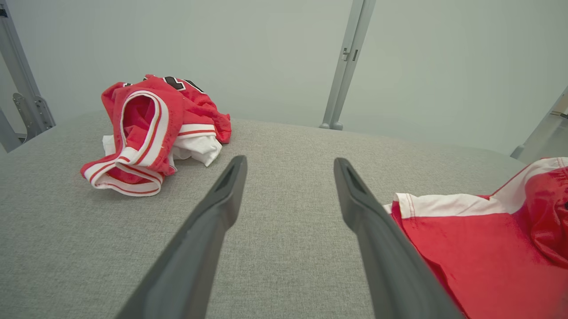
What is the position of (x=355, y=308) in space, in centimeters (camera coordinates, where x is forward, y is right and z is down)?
(17.5, 5.9, 13.0)

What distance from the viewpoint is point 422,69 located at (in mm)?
711

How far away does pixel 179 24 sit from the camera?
0.58 m

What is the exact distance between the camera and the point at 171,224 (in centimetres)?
21.0

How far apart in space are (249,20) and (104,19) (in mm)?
389

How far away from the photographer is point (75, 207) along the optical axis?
0.688 feet

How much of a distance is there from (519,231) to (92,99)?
3.362ft

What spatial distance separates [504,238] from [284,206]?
0.856 feet

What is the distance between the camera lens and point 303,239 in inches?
8.57

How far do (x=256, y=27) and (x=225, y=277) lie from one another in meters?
0.62

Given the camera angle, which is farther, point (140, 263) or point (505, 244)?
point (505, 244)

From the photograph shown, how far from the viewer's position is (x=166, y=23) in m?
0.57

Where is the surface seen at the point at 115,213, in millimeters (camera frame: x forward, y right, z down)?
(210, -168, 62)

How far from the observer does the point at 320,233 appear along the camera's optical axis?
0.23m

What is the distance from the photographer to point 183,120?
25.4 cm

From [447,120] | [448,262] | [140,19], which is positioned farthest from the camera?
[447,120]

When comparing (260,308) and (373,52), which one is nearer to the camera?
(260,308)

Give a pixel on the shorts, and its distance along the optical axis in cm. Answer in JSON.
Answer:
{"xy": [479, 248], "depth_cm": 22.6}
